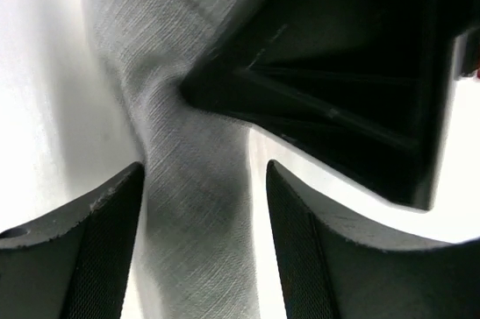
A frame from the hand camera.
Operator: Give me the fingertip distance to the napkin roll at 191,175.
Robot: The gap is 1.7 centimetres.
